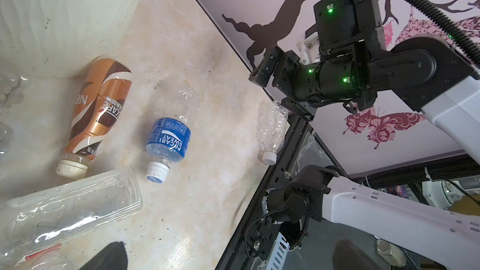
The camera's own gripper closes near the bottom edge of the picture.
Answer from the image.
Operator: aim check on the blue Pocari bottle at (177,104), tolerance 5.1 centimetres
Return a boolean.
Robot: false
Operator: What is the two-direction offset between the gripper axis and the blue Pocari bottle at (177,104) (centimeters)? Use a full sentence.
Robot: The alignment correction needed for the blue Pocari bottle at (177,104) in the gripper frame is 10 centimetres left and 7 centimetres down.
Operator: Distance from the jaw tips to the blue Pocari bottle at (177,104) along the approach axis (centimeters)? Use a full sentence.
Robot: Along the tool axis, the blue Pocari bottle at (177,104) sits beyond the tool tip by 35 centimetres.
